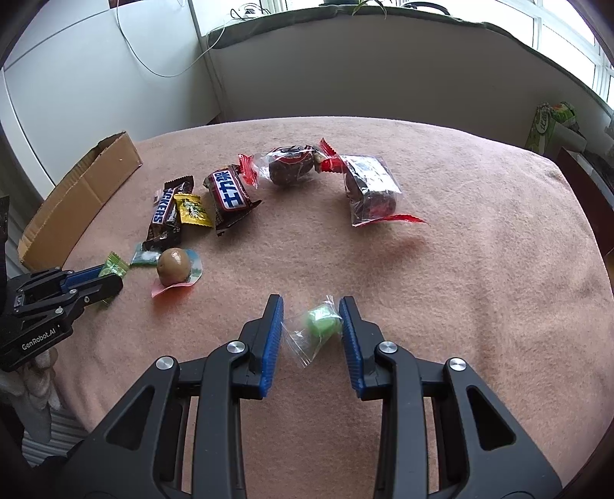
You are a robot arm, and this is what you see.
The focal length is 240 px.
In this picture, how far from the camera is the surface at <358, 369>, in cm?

7.0

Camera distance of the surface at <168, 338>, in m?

0.124

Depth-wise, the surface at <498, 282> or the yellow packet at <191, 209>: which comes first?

surface at <498, 282>

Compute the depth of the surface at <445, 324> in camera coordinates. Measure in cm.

11.0

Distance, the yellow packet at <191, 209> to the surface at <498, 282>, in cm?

23.8

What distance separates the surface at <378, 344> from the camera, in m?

0.077

